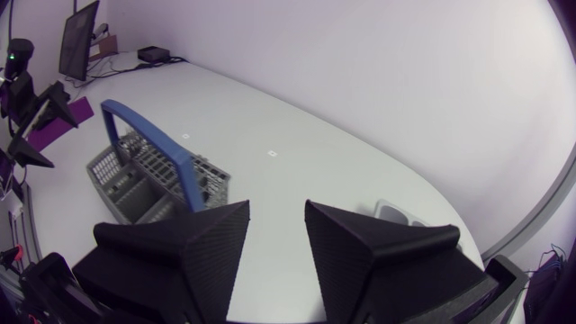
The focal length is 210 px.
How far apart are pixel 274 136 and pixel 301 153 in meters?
0.092

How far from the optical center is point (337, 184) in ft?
1.546

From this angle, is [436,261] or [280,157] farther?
[280,157]

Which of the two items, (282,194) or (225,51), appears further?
(225,51)

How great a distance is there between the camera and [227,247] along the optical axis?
0.225ft

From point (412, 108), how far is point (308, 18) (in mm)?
424

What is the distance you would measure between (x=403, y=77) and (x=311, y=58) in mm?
297

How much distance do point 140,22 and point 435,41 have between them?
5.623ft

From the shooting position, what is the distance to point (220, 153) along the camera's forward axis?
0.481 metres

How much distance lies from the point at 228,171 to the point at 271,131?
0.193 metres

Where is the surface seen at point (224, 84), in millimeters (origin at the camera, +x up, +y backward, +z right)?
(272, -772, -222)

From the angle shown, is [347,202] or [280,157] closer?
[347,202]

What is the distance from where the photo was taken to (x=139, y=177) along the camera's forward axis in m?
0.277

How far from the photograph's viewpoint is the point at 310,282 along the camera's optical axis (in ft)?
0.950

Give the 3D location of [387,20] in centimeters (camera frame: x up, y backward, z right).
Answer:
(36.5, -42.3, 29.9)

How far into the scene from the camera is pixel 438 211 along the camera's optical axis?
0.453 meters

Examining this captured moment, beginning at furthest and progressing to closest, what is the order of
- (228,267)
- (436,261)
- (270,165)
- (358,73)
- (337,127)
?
(337,127) → (358,73) → (270,165) → (228,267) → (436,261)

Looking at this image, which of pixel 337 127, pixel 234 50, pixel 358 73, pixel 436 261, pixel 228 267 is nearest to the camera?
pixel 436 261

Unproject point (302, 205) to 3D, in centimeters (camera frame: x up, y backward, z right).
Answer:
(-11.1, -41.0, 4.7)

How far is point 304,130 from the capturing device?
62.1 cm

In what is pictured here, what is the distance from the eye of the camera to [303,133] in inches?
23.73

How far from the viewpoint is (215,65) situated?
84.5 cm

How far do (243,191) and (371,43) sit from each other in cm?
52.4
